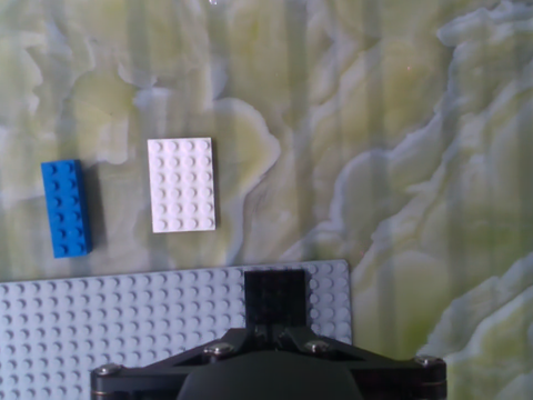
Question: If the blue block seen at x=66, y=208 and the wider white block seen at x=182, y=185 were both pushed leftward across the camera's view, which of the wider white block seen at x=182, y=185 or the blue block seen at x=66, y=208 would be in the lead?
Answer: the blue block

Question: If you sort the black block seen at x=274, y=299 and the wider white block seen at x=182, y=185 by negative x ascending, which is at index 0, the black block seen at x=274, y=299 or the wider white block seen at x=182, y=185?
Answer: the black block

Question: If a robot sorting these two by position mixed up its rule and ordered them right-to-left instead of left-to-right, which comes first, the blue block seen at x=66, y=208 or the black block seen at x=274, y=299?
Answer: the black block

